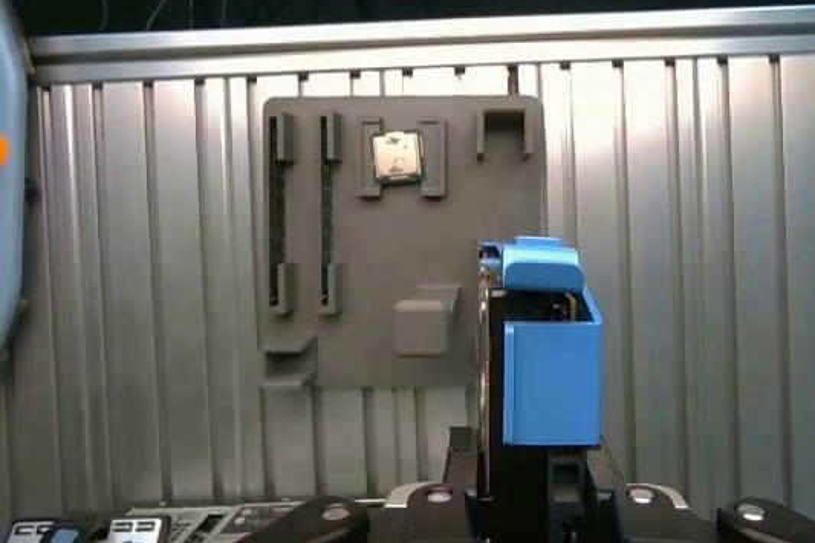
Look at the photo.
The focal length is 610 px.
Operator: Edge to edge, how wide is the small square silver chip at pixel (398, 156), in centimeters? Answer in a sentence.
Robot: A grasp on the small square silver chip at pixel (398, 156) requires a jaw opening of about 3.4 cm.
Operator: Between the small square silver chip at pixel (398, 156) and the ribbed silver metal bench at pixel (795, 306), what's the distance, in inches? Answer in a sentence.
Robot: The actual distance between the small square silver chip at pixel (398, 156) and the ribbed silver metal bench at pixel (795, 306) is close to 12.7 in.
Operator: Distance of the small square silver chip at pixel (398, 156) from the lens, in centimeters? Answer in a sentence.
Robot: The small square silver chip at pixel (398, 156) is at a depth of 43.9 cm.
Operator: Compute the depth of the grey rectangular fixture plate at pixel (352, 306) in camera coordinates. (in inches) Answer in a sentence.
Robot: The range from the camera to the grey rectangular fixture plate at pixel (352, 306) is 17.8 in.
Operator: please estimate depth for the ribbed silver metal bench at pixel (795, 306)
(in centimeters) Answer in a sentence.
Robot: The ribbed silver metal bench at pixel (795, 306) sits 46.0 cm from the camera.
